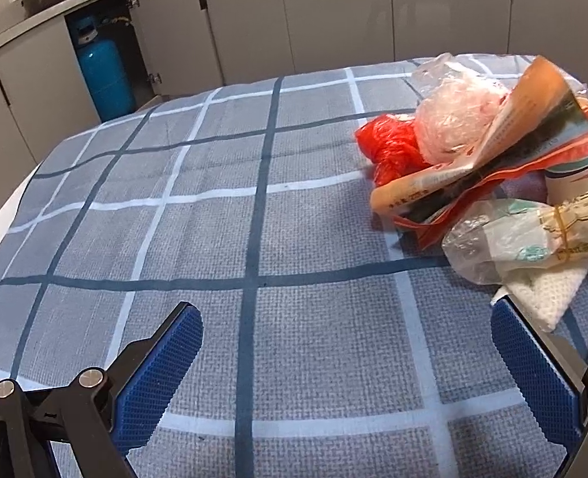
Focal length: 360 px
> Is the spot at (300, 198) out past 7.1 inches from the camera?
Options: No | Yes
Yes
> Please report the distance between the lens and the spot at (80, 99).
Options: 25.8 inches | 107.0 inches | 52.5 inches
52.5 inches
> Which of the spot at (480, 342) or the spot at (461, 42) is the shorter distance from the camera?
Options: the spot at (480, 342) | the spot at (461, 42)
the spot at (480, 342)
> Tell me the distance between the camera and the spot at (486, 196).
Options: 4.2 inches | 2.1 inches | 8.3 inches
8.3 inches
> Find the distance between the spot at (534, 474) and the camera.
Options: 4.9 inches | 25.6 inches | 14.7 inches | 8.5 inches
4.9 inches
> how far is it the spot at (309, 222) to the spot at (300, 198)
Options: 1.2 inches | 4.6 inches | 8.8 inches | 2.4 inches
1.2 inches
> camera to the spot at (309, 222) distance pls
Options: 44.1 inches | 17.8 inches | 11.3 inches | 28.0 inches
11.3 inches
